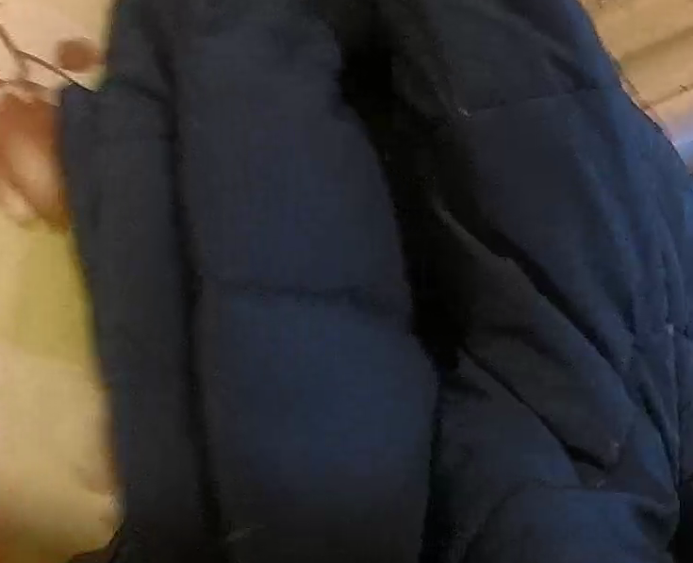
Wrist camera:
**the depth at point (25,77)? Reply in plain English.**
Maybe 5.1 inches.

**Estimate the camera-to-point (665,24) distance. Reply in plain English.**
Point (665,24) sits about 34.4 inches away.

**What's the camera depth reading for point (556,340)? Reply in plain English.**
3.6 inches from the camera.

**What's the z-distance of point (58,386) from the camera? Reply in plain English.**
Close to 4.1 inches.

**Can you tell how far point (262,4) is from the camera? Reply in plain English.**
That's 4.2 inches.

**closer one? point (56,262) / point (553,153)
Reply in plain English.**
Point (553,153) is closer.

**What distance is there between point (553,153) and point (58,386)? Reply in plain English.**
My estimate is 4.0 inches.

